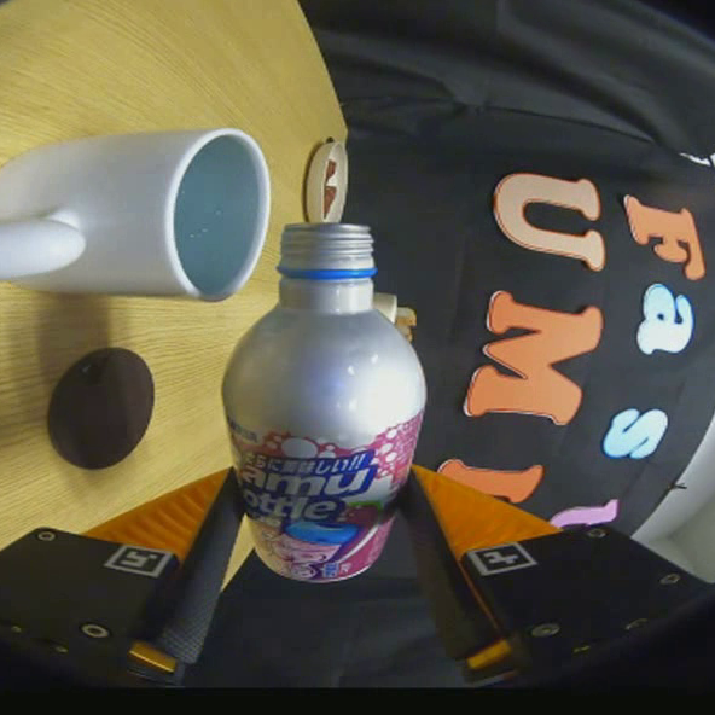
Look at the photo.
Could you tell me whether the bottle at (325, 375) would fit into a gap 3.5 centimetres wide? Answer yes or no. No
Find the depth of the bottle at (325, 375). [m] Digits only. 0.101
